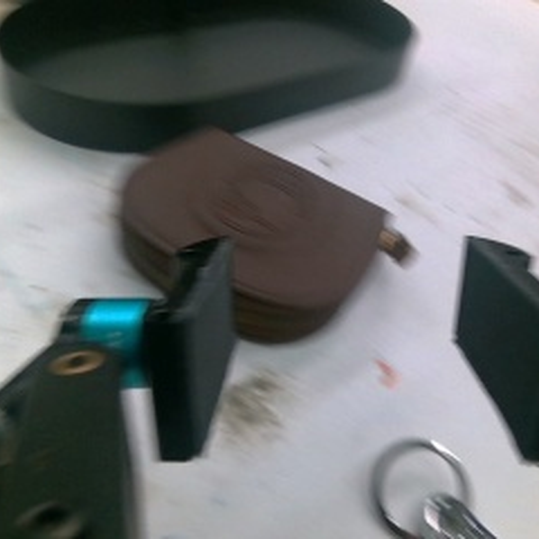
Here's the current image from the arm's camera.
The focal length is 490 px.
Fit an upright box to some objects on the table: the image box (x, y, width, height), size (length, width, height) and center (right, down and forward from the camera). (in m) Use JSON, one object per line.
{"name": "brown leather pouch", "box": [121, 130, 288, 211], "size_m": [0.110, 0.076, 0.028], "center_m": [-0.007, -0.012, 0.208]}

